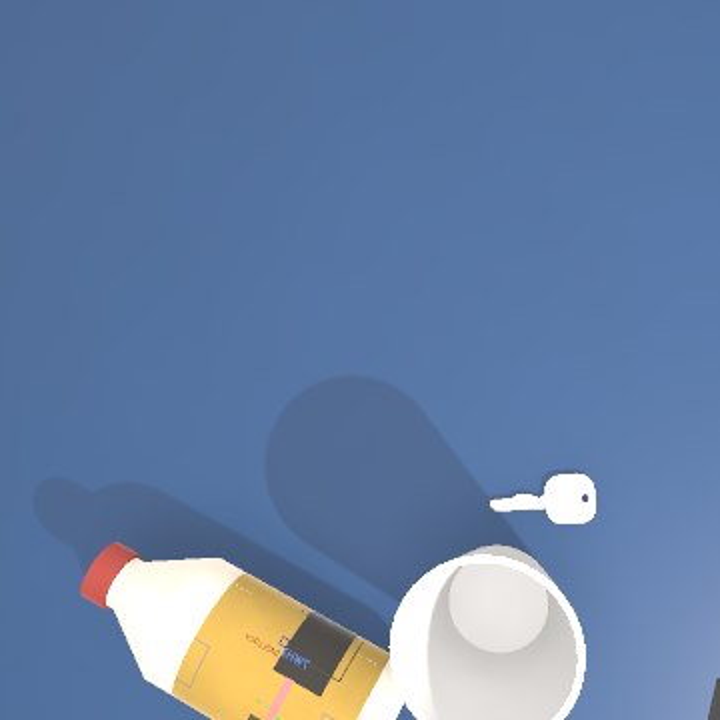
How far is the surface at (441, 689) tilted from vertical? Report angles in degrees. 8 degrees
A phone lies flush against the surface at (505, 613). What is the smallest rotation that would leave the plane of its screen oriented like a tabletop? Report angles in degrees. 0 degrees
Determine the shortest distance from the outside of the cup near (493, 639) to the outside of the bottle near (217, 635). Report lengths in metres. 0.013 m
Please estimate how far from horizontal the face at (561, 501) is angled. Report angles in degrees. 0 degrees
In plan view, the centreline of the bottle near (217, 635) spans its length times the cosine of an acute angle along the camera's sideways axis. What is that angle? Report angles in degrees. 27 degrees
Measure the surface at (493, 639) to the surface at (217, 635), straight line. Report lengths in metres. 0.134 m
